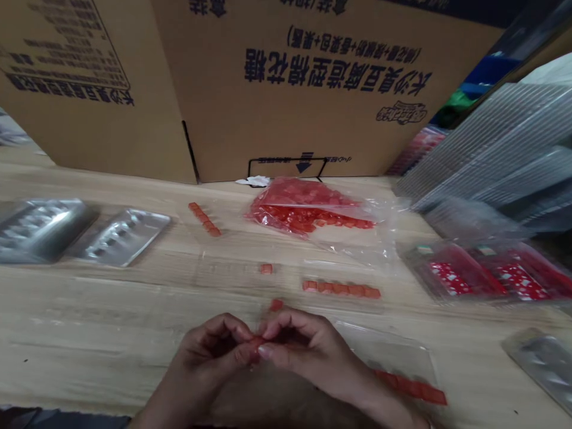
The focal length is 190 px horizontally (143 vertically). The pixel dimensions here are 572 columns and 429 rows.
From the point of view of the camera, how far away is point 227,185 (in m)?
0.517

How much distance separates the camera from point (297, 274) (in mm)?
359

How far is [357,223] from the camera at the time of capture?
1.609 ft

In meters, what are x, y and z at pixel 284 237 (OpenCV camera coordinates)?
(-0.003, 0.066, 0.415)

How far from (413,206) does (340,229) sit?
272 mm

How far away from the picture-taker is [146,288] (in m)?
0.285

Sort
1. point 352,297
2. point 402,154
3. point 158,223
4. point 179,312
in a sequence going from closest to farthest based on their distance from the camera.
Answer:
point 179,312
point 352,297
point 158,223
point 402,154

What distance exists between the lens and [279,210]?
1.370 feet

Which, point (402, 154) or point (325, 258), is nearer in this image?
point (325, 258)

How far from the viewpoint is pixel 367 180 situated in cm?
67.7

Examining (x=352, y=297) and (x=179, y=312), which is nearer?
(x=179, y=312)

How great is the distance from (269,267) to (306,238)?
11.7 centimetres

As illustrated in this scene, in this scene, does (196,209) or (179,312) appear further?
(196,209)

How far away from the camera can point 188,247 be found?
358 millimetres

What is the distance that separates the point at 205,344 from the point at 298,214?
0.319 metres

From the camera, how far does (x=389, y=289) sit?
0.374 metres

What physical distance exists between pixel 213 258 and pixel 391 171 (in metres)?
0.740

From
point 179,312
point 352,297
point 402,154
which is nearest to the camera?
point 179,312

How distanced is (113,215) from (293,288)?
417 mm

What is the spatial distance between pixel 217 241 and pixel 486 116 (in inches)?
26.03

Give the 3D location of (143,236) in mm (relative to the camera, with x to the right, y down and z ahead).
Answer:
(-281, 58, 347)

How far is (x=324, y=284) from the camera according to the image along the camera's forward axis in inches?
13.20

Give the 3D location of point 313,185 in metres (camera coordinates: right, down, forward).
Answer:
(0.069, -0.100, 0.495)
